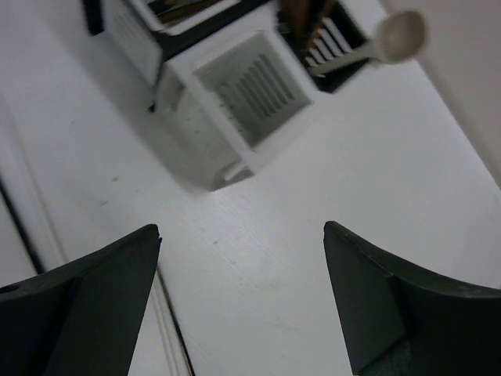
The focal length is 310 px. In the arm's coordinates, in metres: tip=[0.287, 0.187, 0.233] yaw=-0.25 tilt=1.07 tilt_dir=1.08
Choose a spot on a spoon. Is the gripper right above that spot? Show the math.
Spoon: at (401, 35)
Spot straight below the gripper: (174, 235)
Gap right in the image ≈ 0.176 m
Gap up in the image ≈ 0.178 m
Image right, in the arm's axes = (cos(yaw), sin(yaw)) = (cos(-0.25), sin(-0.25)) = (0.969, -0.247)
Image up, in the arm's axes = (-sin(yaw), cos(yaw)) = (0.247, 0.969)
Move = gap right · image right + gap up · image up = 0.176 · (0.969, -0.247) + 0.178 · (0.247, 0.969) = (0.215, 0.129) m
Goal = tip + move = (0.287, 0.187) + (0.215, 0.129) = (0.502, 0.316) m
Distance to move = √(0.215² + 0.129²) = 0.251 m
Lined up (within 0.02 m)? 0.251 ≥ 0.02, so no
